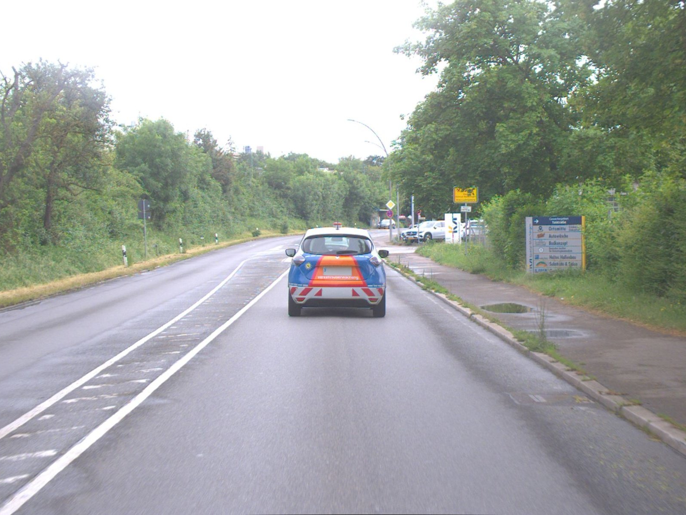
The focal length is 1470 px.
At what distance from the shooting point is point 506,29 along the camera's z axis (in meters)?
41.8

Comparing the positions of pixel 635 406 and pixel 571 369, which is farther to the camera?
pixel 571 369

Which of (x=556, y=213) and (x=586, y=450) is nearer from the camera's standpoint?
(x=586, y=450)

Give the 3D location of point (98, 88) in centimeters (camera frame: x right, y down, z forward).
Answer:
(-935, -641, 5624)

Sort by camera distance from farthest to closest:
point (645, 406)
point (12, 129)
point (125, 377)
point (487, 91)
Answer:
point (12, 129) > point (487, 91) > point (125, 377) > point (645, 406)

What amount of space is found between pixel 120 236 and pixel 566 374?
5686 centimetres

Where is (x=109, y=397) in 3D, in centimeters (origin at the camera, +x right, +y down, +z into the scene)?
(-210, 124, 1323)

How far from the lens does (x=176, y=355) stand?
675 inches

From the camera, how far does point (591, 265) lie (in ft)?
116

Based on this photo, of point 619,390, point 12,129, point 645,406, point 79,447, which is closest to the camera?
point 79,447

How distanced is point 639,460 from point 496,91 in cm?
3310

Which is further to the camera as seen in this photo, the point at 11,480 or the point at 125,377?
the point at 125,377

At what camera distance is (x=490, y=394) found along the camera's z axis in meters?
13.6

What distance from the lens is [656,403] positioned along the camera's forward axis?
12299mm

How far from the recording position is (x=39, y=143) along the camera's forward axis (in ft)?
156

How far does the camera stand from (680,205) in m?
26.0

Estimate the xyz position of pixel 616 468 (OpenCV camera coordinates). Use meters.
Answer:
(1.78, 1.36, 9.53)

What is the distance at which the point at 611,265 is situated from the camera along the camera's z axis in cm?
3432

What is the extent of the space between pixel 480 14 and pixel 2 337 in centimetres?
2397

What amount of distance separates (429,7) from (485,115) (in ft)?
11.9

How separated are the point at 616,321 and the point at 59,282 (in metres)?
22.8

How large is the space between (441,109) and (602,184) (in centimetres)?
606

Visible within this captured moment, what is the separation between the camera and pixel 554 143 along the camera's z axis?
43422 mm
